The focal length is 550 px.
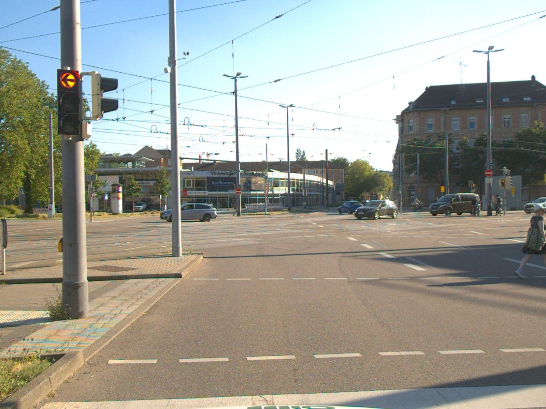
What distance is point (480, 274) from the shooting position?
41.3 ft

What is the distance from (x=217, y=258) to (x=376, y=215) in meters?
29.1

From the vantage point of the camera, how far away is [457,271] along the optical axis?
13.2 meters

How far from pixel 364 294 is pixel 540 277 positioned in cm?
504

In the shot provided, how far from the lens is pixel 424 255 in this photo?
1692cm

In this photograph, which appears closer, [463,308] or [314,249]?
[463,308]

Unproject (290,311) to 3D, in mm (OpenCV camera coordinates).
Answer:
(249, 1489, 8073)

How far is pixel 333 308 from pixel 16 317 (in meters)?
4.47

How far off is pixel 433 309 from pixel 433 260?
295 inches

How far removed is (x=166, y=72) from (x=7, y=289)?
6931mm

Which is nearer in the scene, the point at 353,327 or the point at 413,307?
the point at 353,327

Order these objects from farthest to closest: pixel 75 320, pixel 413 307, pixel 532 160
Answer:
pixel 532 160, pixel 413 307, pixel 75 320

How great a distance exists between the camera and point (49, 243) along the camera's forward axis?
22.2m

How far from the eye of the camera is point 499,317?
25.5 feet

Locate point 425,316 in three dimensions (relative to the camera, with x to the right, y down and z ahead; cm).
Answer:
(216, 152, 787)

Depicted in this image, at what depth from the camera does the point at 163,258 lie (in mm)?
14103

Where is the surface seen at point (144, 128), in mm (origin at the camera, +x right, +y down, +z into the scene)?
(-6828, -3843, 29029)

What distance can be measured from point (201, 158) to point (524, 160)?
48.0 meters

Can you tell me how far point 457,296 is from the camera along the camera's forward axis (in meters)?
9.59

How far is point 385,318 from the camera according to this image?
25.1 feet

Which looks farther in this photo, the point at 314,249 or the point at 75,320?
the point at 314,249

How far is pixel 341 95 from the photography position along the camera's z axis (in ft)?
106

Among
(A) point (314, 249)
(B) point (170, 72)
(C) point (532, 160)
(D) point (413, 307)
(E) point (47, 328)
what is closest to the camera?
(E) point (47, 328)
